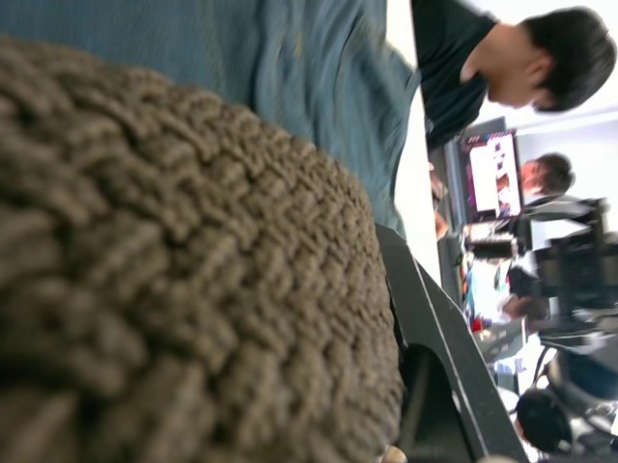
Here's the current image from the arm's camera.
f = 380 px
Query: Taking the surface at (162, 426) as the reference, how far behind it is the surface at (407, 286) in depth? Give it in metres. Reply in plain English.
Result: Estimated 0.032 m.
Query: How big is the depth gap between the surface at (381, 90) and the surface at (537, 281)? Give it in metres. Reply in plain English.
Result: Around 0.091 m deeper.
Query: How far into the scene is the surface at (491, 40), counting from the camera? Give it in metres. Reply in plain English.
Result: It's 0.892 m away.
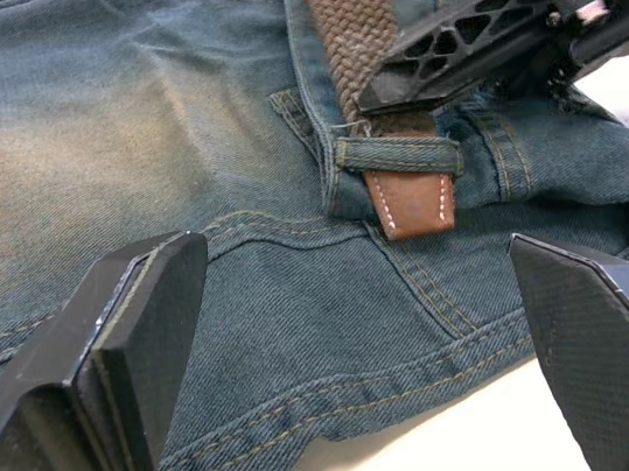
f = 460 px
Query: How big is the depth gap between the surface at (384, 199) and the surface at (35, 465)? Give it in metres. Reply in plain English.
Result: Around 0.111 m deeper.
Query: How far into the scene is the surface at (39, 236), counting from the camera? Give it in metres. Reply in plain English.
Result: It's 0.174 m away.
